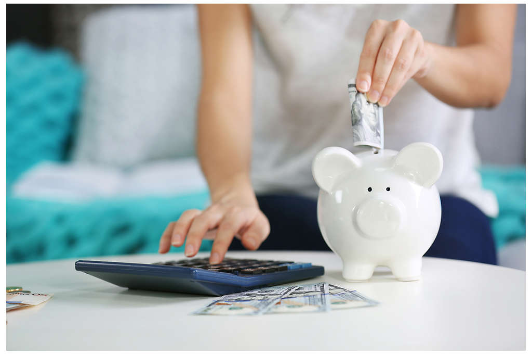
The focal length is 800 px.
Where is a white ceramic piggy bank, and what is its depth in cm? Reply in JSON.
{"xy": [379, 207], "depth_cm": 62.9}
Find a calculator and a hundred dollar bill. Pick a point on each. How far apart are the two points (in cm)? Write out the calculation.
Calculator: pixel (201, 274), depth ~ 59.0 cm
Hundred dollar bill: pixel (246, 302), depth ~ 59.0 cm
Gap across the image ~ 3.9 cm
Depth gap = 59.0 - 59.0 = 0.0 cm
Distance = sqrt(gap across the image**2 + depth gap**2) = sqrt(3.9**2 + 0.0**2) = 3.9 cm
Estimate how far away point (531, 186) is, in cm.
70.2
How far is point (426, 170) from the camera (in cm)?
64.3
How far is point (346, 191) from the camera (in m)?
0.65
